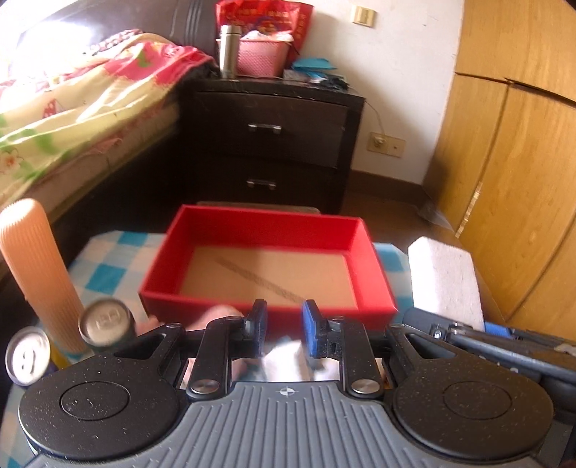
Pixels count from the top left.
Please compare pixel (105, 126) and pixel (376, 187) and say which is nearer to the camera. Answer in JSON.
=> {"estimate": "pixel (105, 126)"}
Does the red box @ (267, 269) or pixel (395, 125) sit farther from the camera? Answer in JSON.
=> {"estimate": "pixel (395, 125)"}
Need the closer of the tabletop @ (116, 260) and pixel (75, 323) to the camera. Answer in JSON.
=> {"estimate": "pixel (75, 323)"}
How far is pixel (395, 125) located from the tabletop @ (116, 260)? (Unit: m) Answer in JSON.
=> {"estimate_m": 1.140}
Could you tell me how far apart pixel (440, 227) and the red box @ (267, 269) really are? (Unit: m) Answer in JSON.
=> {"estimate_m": 0.873}
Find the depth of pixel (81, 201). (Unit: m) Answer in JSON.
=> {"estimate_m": 0.405}
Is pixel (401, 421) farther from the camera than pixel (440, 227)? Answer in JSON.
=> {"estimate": false}
